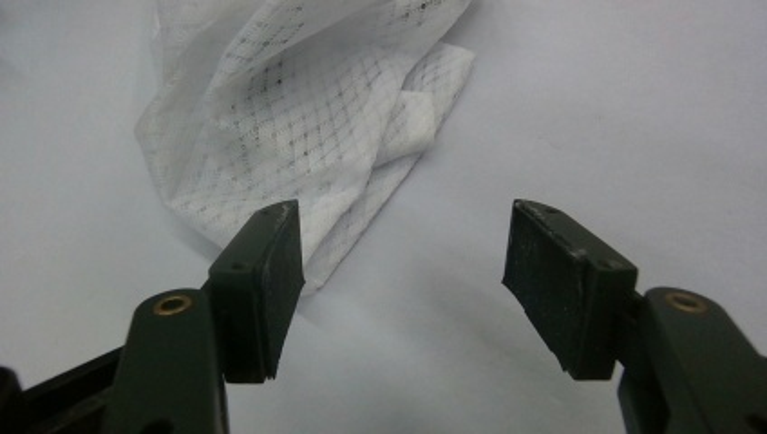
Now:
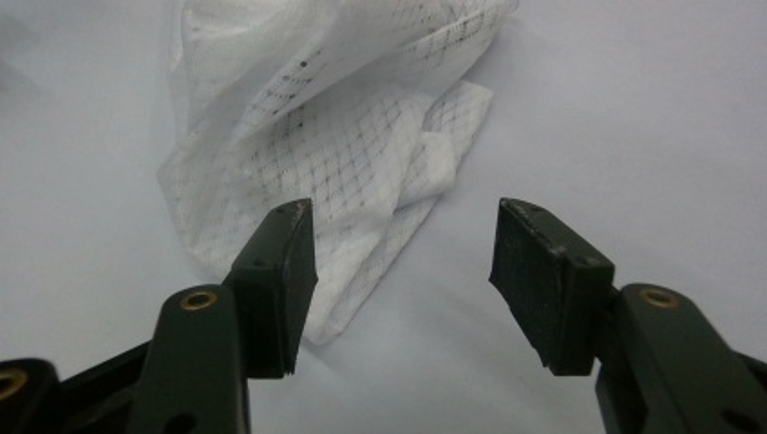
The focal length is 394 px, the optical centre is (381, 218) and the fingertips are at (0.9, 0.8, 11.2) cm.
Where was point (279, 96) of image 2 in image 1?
[252, 43]
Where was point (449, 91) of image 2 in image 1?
[430, 53]
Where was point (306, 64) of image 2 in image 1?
[279, 8]
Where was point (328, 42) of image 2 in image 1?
out of view
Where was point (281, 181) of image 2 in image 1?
[258, 134]
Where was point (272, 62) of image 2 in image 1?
[245, 9]
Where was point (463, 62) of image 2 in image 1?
[444, 22]
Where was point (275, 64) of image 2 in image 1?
[249, 10]
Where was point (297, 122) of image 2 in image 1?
[276, 78]
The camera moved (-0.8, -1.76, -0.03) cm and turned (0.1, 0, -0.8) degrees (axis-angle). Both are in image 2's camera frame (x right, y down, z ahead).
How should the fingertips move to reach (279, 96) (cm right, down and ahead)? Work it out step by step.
Match in image 1: (252, 43)
Lens distortion: small
Corrected for the turn = (252, 43) rotated by (-0.1, 0, 0.8) degrees = (255, 42)
Disparity in y = 42 - 96 = -54 px
Pixels from centre = 42 - 218 = -176 px
Depth = (focal length × move down - pixels from centre × move ahead) / disparity = (394 × (-1.76) - (-176) × (-0.03)) / (-54) = (-693.44 - 5.28) / (-54) = -698.72 / (-54) = 12.9 cm
Right of the camera = (x - centre x) × depth / focal length = (279 - 381) × 12.9 / 394 = -3.3 cm
Down from the camera = (y - centre y) × depth / focal length = (96 - 218) × 12.9 / 394 = -4.0 cm
From the fingertips = (right, down, depth) - fingertips = (-3.3, -4.0, 12.9) - (0.9, 0.8, 11.2) = (-4.2, -4.8, 1.7) cm
Between the fingers? no
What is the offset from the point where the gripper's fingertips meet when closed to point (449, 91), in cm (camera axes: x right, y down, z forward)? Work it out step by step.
Match in image 1: (430, 53)
Lens distortion: small
Corrected for the turn = (430, 53) rotated by (-0.1, 0, 0.8) degrees = (432, 55)
Disparity in y = 55 - 91 = -36 px
Pixels from centre = 55 - 218 = -163 px
Depth = (focal length × move down - pixels from centre × move ahead) / disparity = (394 × (-1.76) - (-163) × (-0.03)) / (-36) = (-693.44 - 4.89) / (-36) = -698.33 / (-36) = 19.4 cm
Right of the camera = (x - centre x) × depth / focal length = (449 - 381) × 19.4 / 394 = 3.3 cm
Down from the camera = (y - centre y) × depth / focal length = (91 - 218) × 19.4 / 394 = -6.3 cm
From the fingertips = (right, down, depth) - fingertips = (3.3, -6.3, 19.4) - (0.9, 0.8, 11.2) = (2.4, -7.1, 8.2) cm
Between the fingers? no
